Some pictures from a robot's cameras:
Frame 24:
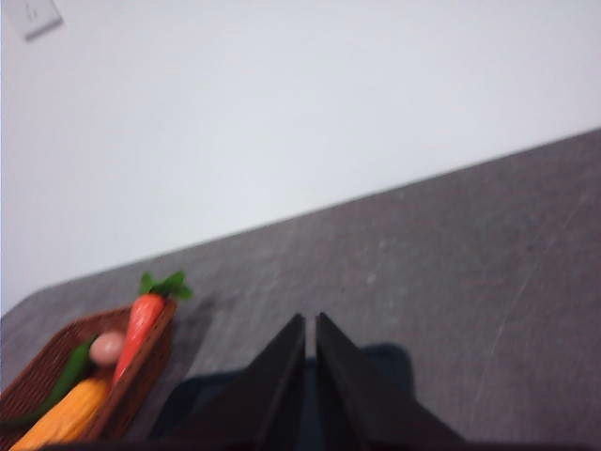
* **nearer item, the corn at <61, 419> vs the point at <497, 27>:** The corn at <61, 419>.
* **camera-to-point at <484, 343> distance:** 38.7cm.
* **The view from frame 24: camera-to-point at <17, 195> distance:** 83.9cm.
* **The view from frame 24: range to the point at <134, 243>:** 86.0cm.
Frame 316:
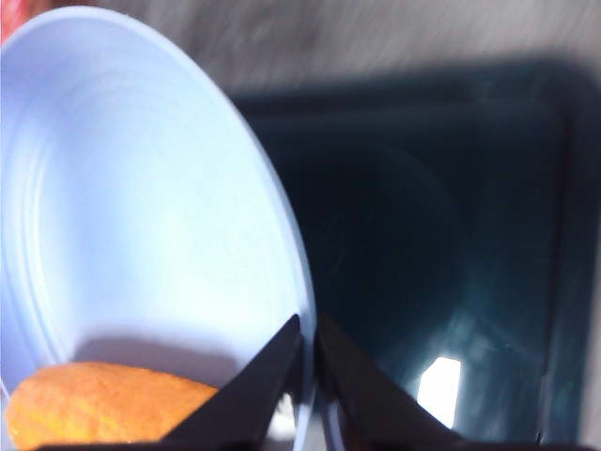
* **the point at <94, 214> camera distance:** 17.2cm.
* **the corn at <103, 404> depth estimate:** 13.7cm.
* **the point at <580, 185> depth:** 15.8cm.
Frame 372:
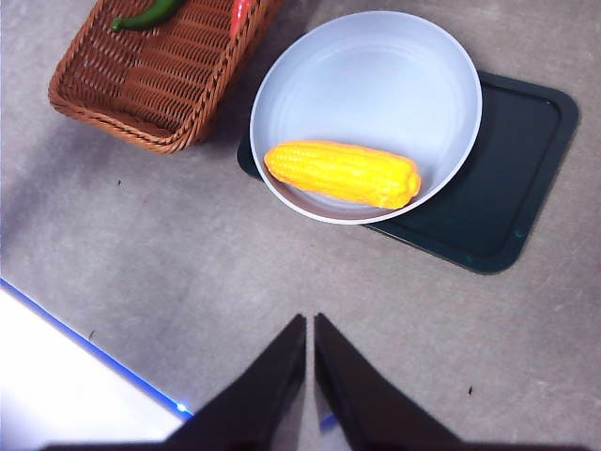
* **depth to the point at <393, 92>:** 38.9cm.
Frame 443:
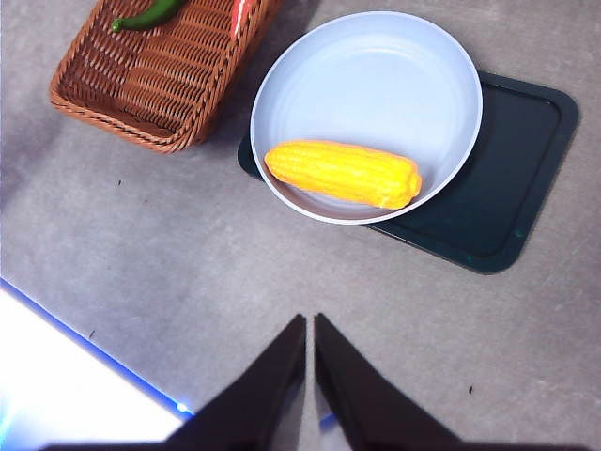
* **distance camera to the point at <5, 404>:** 42.1cm.
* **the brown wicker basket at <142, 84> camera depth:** 47.0cm.
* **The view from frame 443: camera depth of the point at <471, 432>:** 30.7cm.
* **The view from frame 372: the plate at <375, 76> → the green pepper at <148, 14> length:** 26.4cm.
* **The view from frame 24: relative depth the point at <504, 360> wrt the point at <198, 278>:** -36.3cm.
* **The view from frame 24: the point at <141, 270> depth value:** 85.0cm.
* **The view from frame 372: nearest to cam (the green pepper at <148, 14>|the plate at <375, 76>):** The plate.
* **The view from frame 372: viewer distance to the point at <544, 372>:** 30.4cm.
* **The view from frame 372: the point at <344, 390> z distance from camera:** 7.8cm.
